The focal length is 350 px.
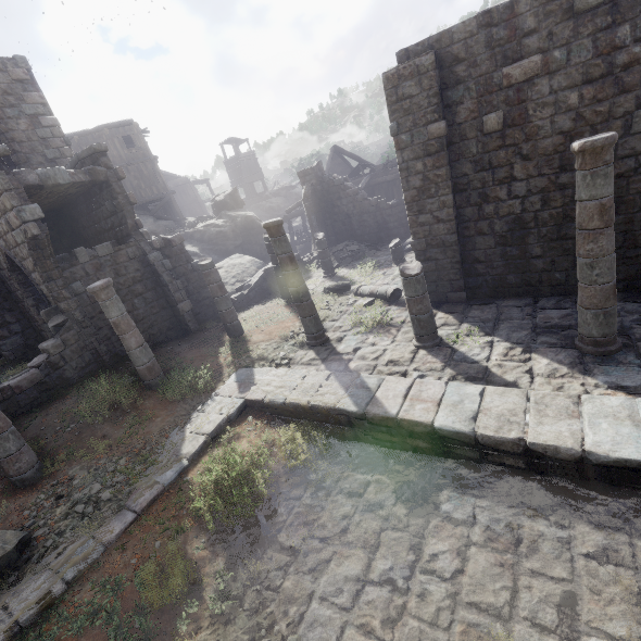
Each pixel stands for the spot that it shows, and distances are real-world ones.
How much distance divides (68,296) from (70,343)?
1.47 meters

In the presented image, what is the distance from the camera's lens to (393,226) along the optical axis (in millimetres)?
20938

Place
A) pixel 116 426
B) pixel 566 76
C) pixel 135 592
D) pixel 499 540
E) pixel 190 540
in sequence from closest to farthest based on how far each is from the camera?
pixel 499 540 → pixel 135 592 → pixel 190 540 → pixel 566 76 → pixel 116 426

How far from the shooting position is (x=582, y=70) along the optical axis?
743 centimetres

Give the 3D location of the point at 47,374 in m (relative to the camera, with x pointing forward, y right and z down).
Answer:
(10.01, -8.02, 1.58)

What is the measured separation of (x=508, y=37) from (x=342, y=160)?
26824mm

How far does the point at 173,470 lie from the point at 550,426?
693 cm

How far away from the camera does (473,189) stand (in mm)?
9382

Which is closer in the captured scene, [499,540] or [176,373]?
[499,540]

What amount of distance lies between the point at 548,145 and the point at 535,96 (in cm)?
111

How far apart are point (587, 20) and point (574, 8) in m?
0.36

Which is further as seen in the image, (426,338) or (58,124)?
(58,124)

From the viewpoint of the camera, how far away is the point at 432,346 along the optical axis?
29.1ft

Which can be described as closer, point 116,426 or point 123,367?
point 116,426

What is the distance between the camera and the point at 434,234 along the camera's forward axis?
10142mm

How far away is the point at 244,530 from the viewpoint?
5889 mm

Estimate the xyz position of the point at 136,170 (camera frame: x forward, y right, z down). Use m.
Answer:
(27.81, -14.92, -12.16)

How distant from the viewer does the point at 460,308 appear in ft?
34.4

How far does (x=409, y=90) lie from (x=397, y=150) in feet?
4.45

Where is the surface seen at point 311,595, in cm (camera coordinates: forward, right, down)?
(467, -13, 371)

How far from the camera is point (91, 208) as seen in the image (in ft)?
42.8

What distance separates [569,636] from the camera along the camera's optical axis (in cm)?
364

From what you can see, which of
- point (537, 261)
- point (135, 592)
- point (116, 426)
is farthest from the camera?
point (537, 261)
